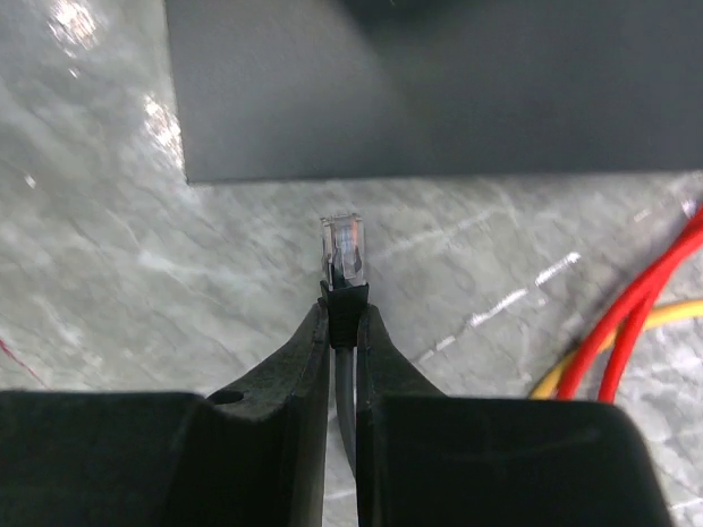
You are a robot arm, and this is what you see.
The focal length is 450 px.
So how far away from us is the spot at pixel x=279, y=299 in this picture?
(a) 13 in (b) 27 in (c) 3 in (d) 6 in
d
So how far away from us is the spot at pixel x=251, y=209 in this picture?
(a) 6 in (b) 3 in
a
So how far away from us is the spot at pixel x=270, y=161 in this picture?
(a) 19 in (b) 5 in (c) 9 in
b
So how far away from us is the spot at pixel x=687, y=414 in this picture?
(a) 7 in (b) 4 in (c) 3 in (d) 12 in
a
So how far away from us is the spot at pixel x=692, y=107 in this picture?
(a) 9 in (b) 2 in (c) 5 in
c
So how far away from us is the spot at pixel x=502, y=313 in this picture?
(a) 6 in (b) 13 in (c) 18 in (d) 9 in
a
